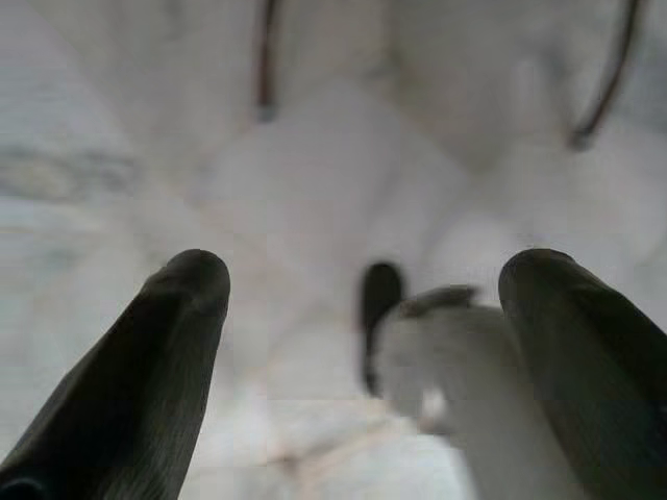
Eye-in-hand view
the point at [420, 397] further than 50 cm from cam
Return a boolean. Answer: false
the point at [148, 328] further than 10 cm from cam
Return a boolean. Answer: false
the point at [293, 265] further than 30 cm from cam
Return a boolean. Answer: true
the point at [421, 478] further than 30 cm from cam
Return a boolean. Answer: true
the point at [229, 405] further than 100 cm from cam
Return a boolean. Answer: false
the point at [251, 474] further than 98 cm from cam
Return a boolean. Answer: false
